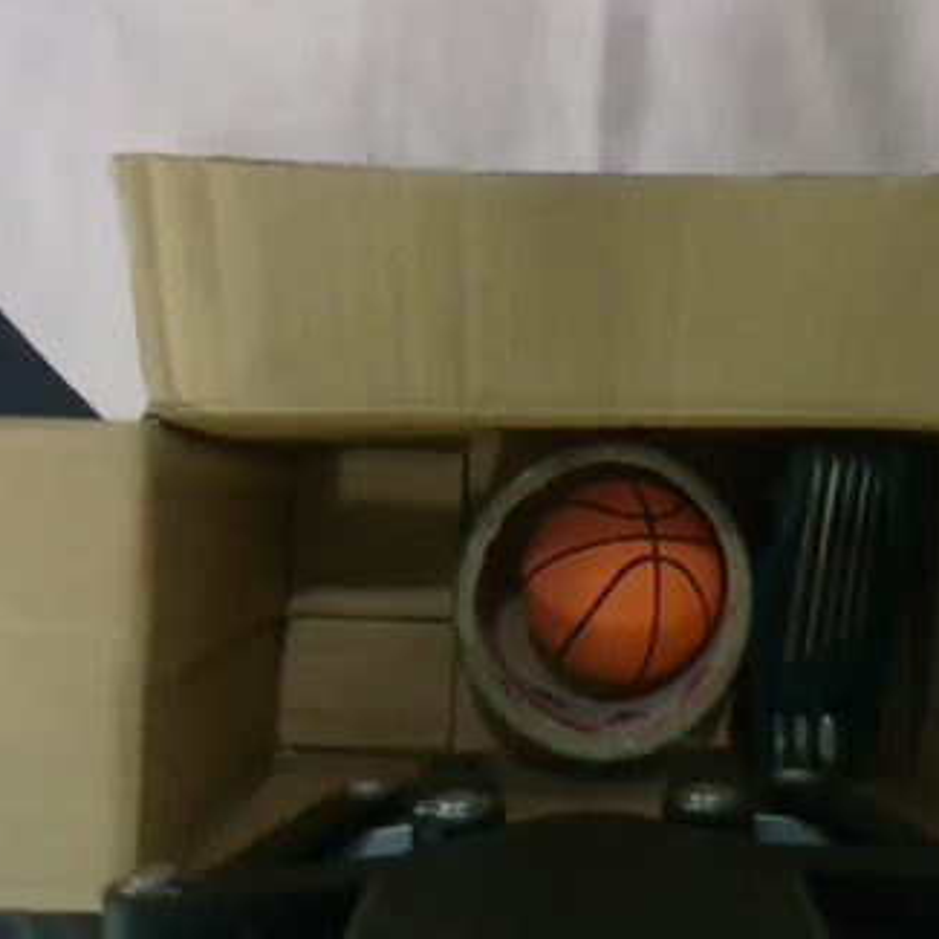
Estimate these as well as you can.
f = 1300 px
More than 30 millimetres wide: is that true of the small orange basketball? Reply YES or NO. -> YES
